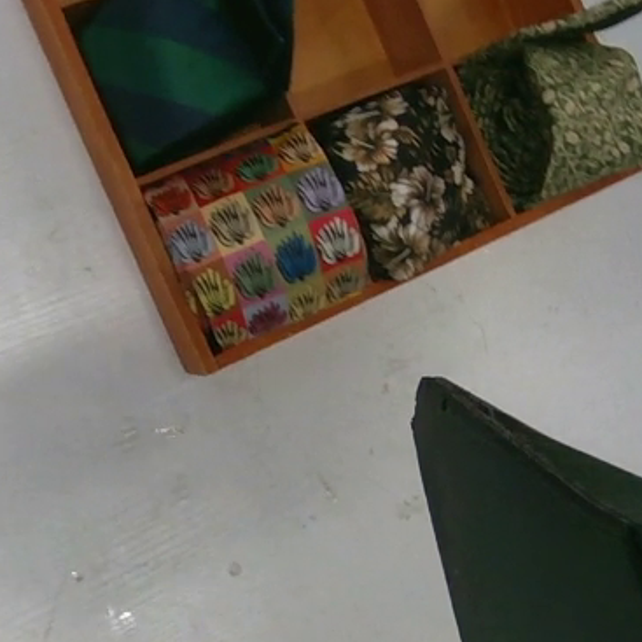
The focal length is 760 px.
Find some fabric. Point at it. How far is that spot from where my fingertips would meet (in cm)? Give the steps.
Where the fingertips would meet: pixel (188, 389), depth ≈ 14.9 cm
Fabric: pixel (184, 39), depth ≈ 31.0 cm
Ahead = object depth − fingertip depth = 31.0 − 14.9 = 16.1 cm
Right of the fingertips ≈ -0.7 cm
Down from the fingertips ≈ -12.5 cm
Total distance = √(ahead² + right² + down²) = √(16.1² + (-0.7)² + (-12.5)²) = 20.4 cm
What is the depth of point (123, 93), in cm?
32.0
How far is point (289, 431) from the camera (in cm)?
38.8
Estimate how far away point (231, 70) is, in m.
0.315
